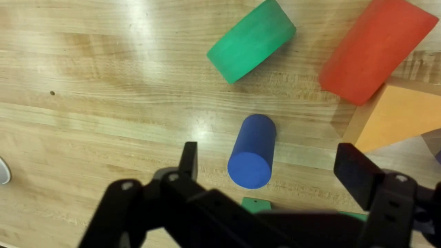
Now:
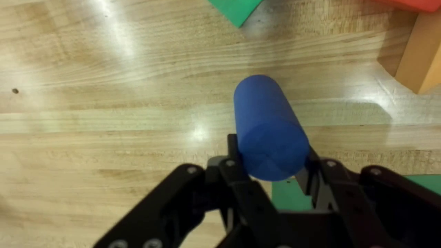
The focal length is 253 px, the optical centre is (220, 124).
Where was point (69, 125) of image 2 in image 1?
[89, 126]
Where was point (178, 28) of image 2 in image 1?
[186, 72]
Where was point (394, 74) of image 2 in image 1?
[342, 135]
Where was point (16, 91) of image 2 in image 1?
[53, 93]
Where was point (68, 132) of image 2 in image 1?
[87, 131]
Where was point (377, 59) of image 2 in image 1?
[330, 122]
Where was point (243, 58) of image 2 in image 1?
[231, 103]
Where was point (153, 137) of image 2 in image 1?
[154, 148]
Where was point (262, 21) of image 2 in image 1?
[248, 80]
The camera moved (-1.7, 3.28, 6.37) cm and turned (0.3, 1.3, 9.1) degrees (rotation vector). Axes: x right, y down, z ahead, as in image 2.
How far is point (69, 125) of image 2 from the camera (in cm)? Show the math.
Match in image 1: (89, 126)
Lens distortion: small
Corrected for the turn = (89, 126) rotated by (-0.3, -1.3, -9.1) degrees = (84, 149)
Disparity in y = 149 - 125 = 24 px
Pixels from centre = 149 - 124 = 25 px
Depth = (focal length * move down - pixels from centre * move ahead) / disparity = (253 * 3.28 - 25 * 6.37) / 24 = (829.84 - 159.25) / 24 = 670.59 / 24 = 27.9 cm
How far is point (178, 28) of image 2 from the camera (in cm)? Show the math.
Match in image 1: (186, 72)
Lens distortion: small
Corrected for the turn = (186, 72) rotated by (-0.3, -1.3, -9.1) degrees = (172, 80)
Disparity in y = 80 - 28 = 52 px
Pixels from centre = 80 - 124 = -44 px
Depth = (focal length * move down - pixels from centre * move ahead) / disparity = (253 * 3.28 - (-44) * 6.37) / 52 = (829.84 - (-280.28)) / 52 = 1110.12 / 52 = 21.3 cm
